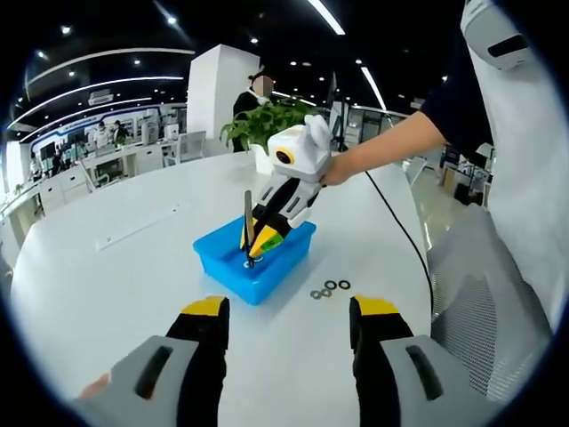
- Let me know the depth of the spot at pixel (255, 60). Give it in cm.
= 282.5
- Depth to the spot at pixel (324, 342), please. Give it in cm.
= 18.0
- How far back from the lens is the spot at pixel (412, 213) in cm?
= 54.4
